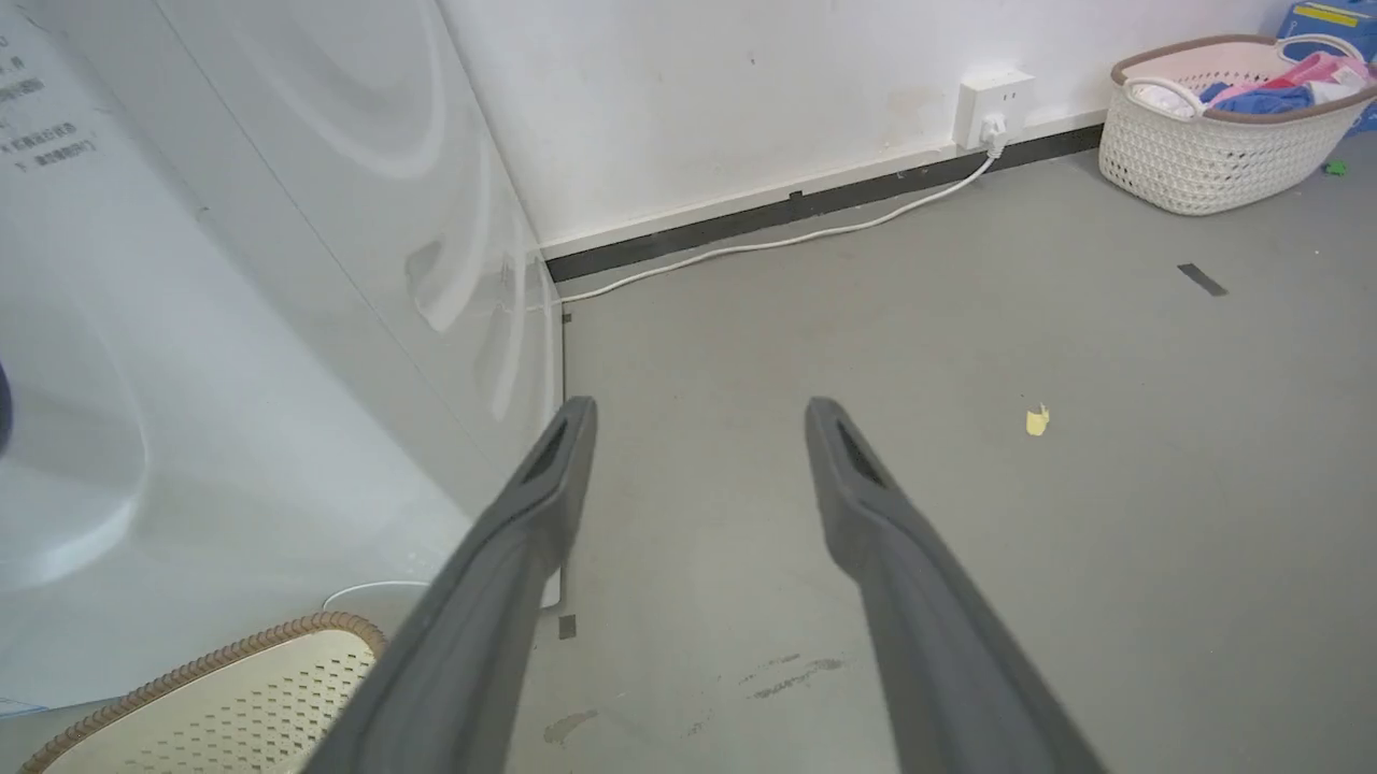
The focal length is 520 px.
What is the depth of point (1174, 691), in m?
0.367
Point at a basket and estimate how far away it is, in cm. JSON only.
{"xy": [1207, 162], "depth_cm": 63.3}
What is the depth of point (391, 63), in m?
0.391
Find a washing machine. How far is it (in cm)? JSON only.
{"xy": [284, 358], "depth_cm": 23.2}
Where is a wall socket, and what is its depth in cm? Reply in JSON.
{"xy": [996, 92], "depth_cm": 72.5}
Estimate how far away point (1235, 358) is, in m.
0.543
